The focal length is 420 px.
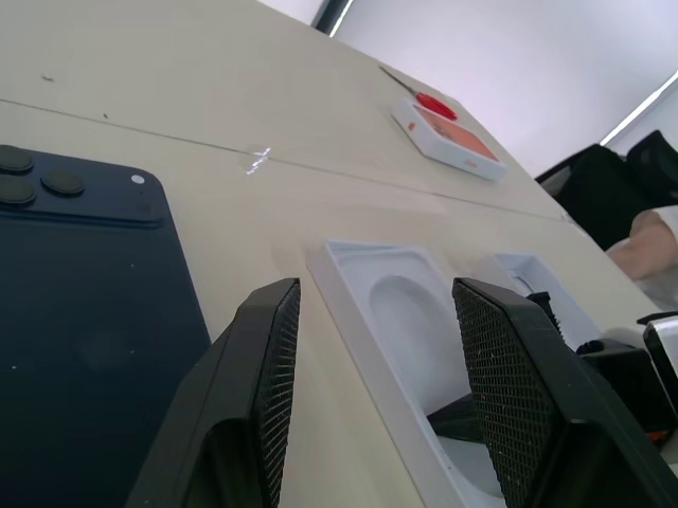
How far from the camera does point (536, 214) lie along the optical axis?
62.4 cm

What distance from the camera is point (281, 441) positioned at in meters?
0.074

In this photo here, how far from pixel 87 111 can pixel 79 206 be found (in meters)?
0.086

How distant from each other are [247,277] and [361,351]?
0.070m

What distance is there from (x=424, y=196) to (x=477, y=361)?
34.7 centimetres

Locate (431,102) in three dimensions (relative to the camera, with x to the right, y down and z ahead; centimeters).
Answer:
(16.1, -27.1, 73.2)

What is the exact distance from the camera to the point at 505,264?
0.400 m

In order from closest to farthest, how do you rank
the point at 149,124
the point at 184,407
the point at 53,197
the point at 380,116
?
the point at 184,407
the point at 53,197
the point at 149,124
the point at 380,116

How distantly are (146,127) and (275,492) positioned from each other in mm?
239

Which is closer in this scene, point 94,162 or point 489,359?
point 489,359

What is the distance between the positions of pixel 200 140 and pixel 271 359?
238 mm

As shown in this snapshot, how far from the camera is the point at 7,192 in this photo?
0.525ft

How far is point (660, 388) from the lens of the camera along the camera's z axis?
19.4 cm

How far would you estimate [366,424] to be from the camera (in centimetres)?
19.1

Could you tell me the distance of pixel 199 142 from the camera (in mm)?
271

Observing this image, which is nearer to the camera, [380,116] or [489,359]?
[489,359]

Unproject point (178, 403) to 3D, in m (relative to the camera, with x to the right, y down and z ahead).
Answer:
(-0.024, 0.022, 0.061)

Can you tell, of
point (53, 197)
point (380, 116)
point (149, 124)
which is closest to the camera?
point (53, 197)

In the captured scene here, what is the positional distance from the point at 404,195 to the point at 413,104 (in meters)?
0.210

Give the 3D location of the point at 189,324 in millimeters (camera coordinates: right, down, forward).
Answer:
(-61, 28, 169)

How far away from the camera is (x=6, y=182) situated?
0.534ft

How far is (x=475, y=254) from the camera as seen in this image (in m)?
0.395

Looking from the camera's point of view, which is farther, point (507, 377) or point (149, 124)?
point (149, 124)
